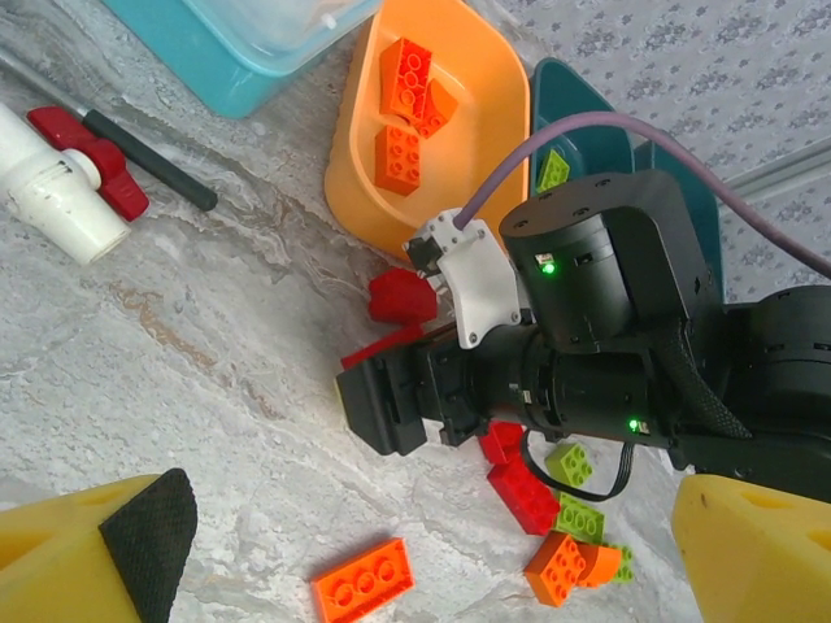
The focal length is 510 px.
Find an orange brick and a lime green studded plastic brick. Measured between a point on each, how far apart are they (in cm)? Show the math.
Orange brick: pixel (396, 146), depth ~ 40.8 cm
Lime green studded plastic brick: pixel (566, 464), depth ~ 44.2 cm
Gap across the image ~ 30.3 cm
Depth gap = 44.2 - 40.8 = 3.4 cm
Total distance = sqrt(gap across the image**2 + depth gap**2) = sqrt(30.3**2 + 3.4**2) = 30.5 cm
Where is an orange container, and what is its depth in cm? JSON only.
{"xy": [477, 65], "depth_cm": 49.1}
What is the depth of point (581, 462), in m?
0.453
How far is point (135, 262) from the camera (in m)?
0.291
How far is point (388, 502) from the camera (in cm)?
35.0
